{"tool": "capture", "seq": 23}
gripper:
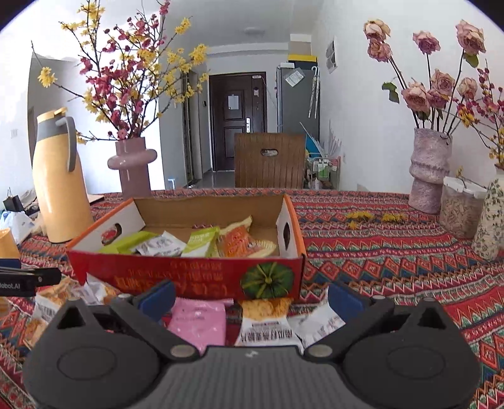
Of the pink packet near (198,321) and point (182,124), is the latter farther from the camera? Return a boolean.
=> True
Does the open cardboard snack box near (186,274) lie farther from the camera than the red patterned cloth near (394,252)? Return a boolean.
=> False
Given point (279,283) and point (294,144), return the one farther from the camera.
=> Point (294,144).
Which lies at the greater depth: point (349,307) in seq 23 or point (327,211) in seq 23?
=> Point (327,211) in seq 23.
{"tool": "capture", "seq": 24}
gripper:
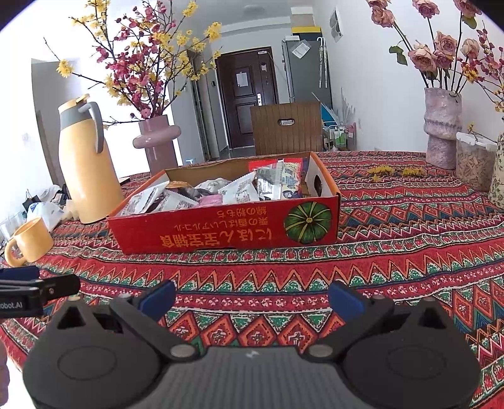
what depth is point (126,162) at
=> About 107.5 in.
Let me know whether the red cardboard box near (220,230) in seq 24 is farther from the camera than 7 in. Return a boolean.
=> True
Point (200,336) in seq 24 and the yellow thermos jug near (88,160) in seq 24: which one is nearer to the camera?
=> Point (200,336) in seq 24.
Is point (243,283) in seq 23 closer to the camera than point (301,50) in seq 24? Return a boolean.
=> True
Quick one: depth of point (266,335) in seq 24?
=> About 7.5 in.
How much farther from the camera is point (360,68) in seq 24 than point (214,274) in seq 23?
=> 44.6 in.
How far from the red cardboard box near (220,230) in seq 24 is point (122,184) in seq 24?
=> About 25.5 in.
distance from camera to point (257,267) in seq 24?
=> About 10.8 in.
